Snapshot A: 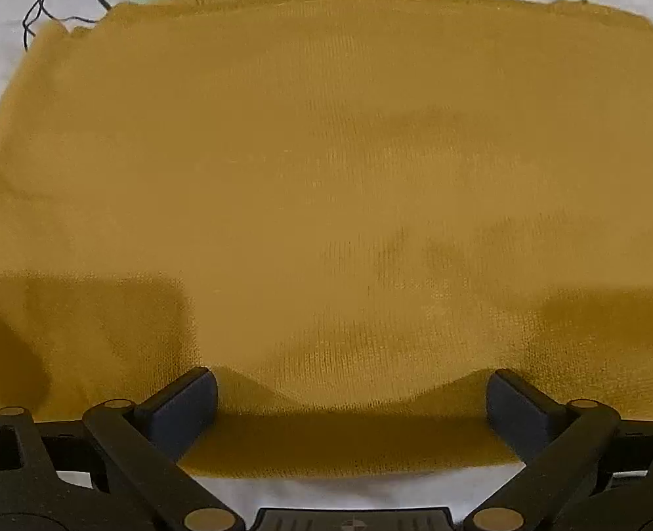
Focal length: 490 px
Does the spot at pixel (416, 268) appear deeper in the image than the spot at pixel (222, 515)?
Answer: yes
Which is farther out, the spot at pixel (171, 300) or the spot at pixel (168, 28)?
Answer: the spot at pixel (168, 28)
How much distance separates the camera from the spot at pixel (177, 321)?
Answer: 14 cm
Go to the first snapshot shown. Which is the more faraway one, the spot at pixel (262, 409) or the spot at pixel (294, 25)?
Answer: the spot at pixel (294, 25)
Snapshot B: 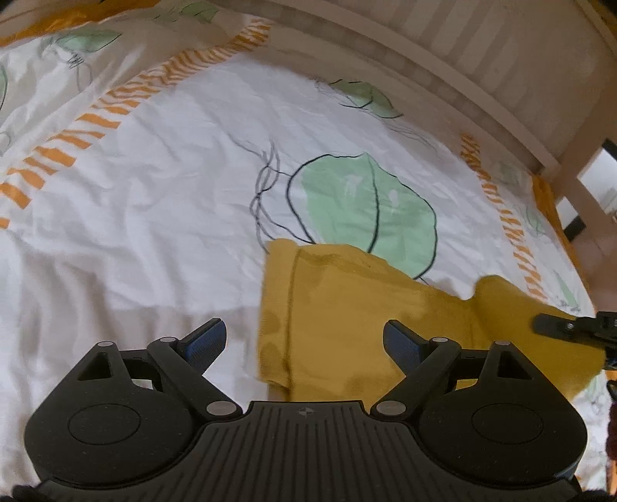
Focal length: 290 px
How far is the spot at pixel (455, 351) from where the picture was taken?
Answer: 9 cm
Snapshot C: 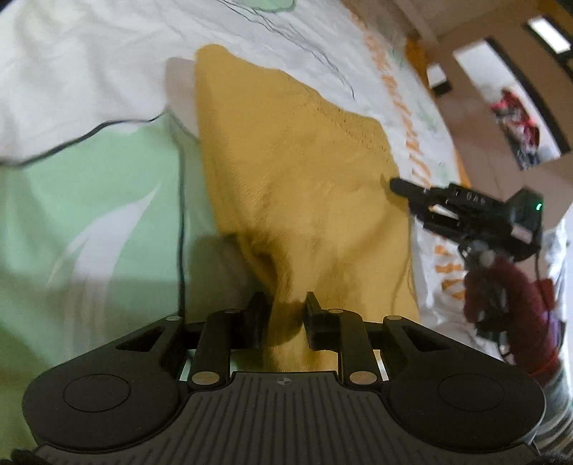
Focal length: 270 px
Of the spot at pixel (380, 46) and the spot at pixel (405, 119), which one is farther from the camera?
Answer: the spot at pixel (380, 46)
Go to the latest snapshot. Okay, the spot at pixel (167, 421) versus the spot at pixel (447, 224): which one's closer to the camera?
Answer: the spot at pixel (167, 421)
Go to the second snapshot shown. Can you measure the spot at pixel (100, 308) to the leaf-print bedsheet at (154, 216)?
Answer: 10 cm
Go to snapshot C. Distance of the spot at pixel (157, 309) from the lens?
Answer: 10 cm
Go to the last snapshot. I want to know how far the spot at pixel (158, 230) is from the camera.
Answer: 11 cm
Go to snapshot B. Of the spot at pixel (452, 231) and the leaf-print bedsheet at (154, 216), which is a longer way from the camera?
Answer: the spot at pixel (452, 231)
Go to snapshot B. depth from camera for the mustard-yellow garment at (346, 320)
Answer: 24 cm
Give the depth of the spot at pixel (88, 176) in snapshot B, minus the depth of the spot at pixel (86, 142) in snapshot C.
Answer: 13 cm
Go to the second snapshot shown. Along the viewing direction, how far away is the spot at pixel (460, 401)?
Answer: 6 cm
